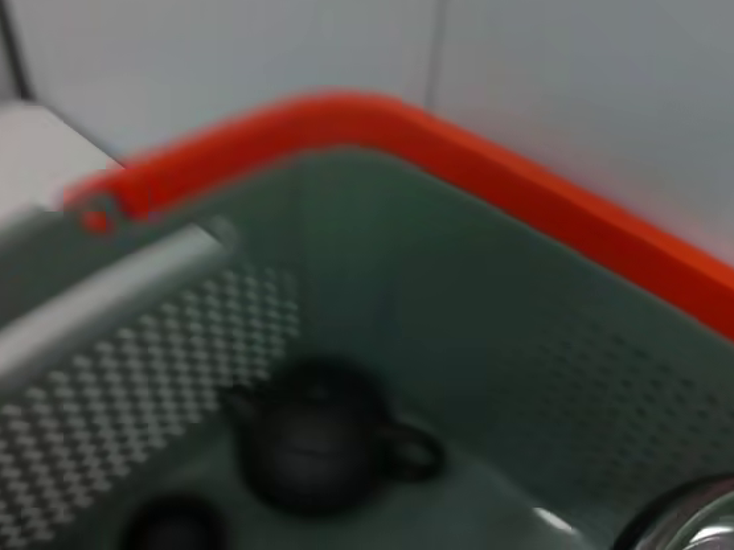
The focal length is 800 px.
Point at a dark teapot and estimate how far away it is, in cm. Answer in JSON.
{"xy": [320, 443], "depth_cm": 38.4}
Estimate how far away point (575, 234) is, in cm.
31.7
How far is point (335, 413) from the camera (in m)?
0.391
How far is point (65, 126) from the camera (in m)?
0.637
